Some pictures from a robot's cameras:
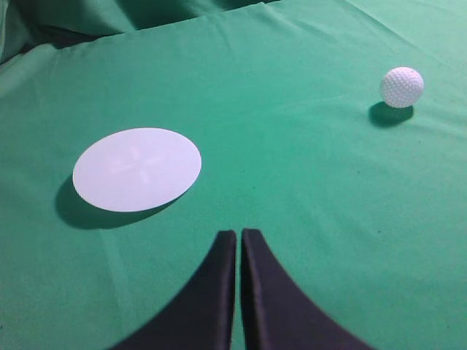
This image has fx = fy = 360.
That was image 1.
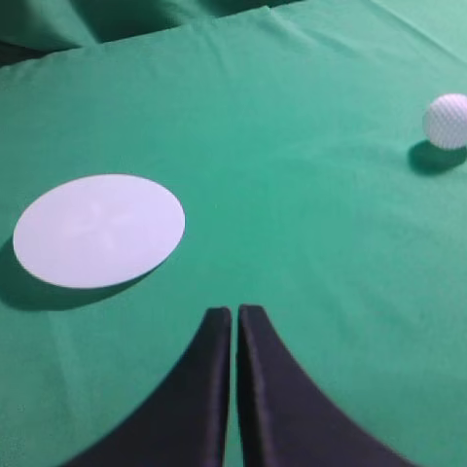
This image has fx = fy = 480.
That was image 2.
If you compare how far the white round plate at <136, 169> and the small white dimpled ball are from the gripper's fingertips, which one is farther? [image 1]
the small white dimpled ball
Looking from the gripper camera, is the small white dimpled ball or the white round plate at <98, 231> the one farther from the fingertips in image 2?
the small white dimpled ball
